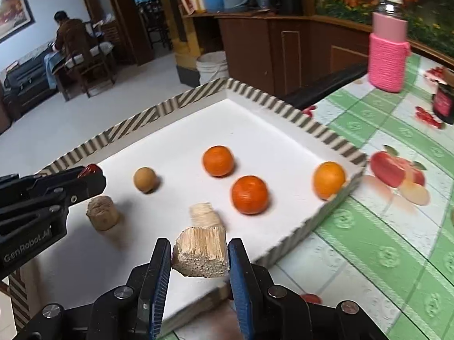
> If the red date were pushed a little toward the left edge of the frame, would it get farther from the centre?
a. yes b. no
a
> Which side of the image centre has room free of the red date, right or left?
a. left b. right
b
